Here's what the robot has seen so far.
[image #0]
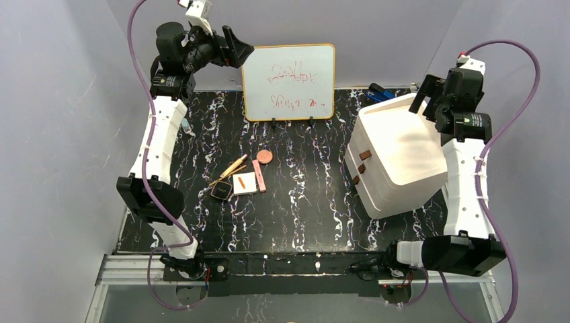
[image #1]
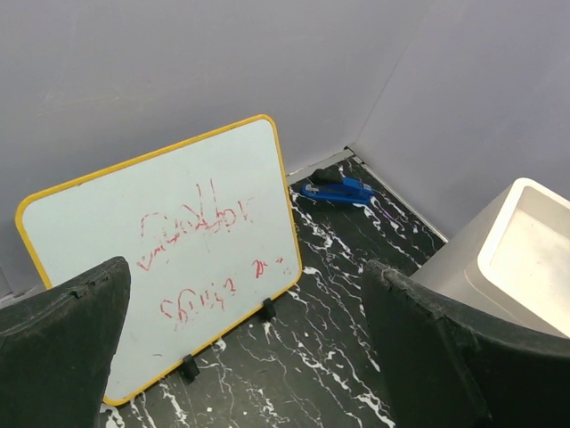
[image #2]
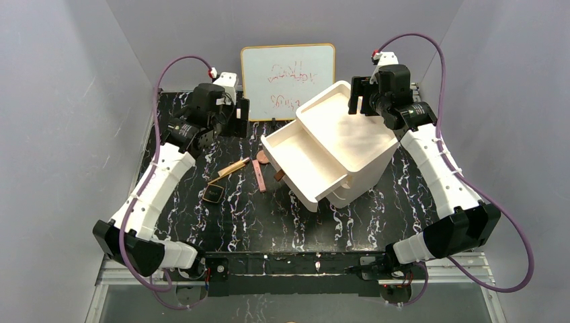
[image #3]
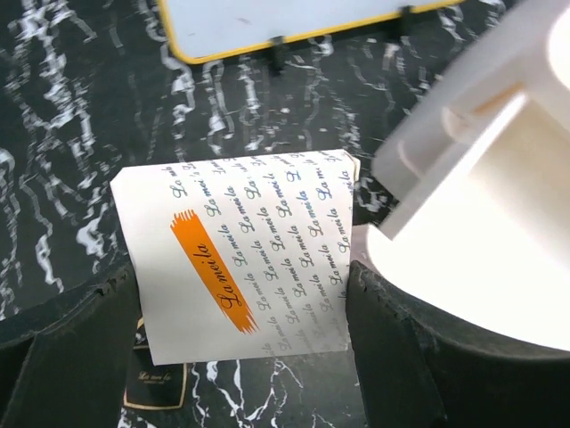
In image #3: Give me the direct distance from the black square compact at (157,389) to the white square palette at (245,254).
32.3 centimeters
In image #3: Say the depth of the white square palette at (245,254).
12.8 centimeters
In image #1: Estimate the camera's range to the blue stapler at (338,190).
81.7 centimeters
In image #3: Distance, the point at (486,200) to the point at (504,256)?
4.1 centimeters
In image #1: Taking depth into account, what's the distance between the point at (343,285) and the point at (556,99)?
46.9 centimeters
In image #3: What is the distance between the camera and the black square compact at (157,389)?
37.9 centimeters
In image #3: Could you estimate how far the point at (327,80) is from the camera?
45.4 centimeters
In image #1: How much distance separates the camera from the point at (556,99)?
67.6 centimeters
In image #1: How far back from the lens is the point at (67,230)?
37.9 centimeters
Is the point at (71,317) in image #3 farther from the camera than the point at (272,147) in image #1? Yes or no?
No
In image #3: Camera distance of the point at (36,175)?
40.0 centimeters
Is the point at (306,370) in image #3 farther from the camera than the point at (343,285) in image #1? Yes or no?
No
